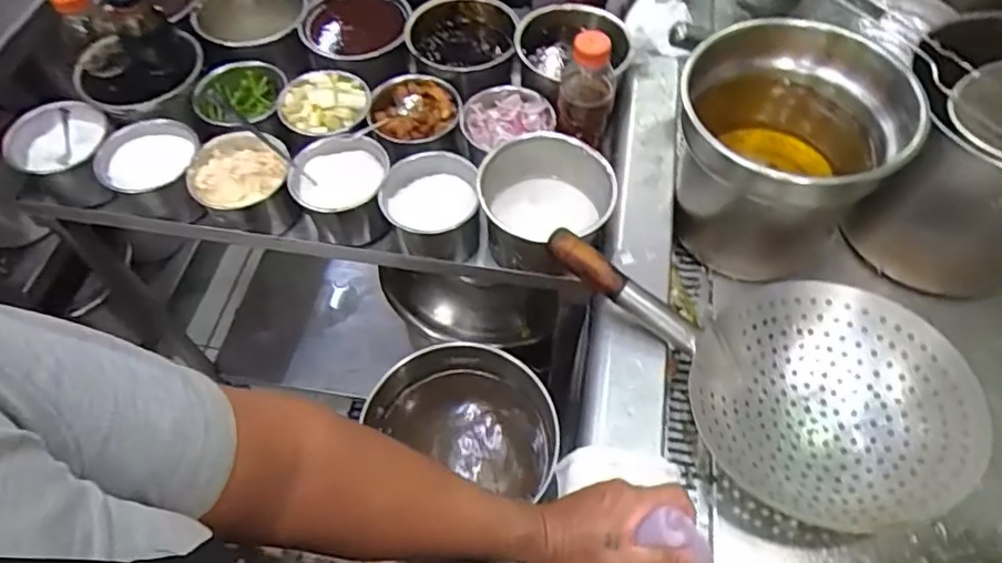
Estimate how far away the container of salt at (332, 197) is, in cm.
81.2
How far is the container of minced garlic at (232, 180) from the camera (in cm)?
82.0
